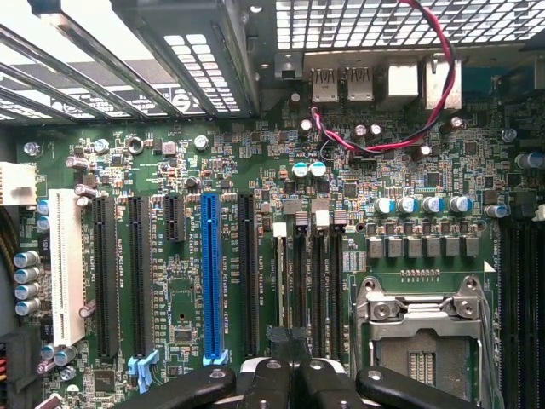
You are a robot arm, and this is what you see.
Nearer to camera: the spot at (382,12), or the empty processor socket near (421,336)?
spot at (382,12)

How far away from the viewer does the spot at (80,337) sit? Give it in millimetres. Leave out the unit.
191

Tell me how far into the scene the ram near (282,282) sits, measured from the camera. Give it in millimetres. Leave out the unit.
187

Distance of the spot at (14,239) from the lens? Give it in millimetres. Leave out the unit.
195

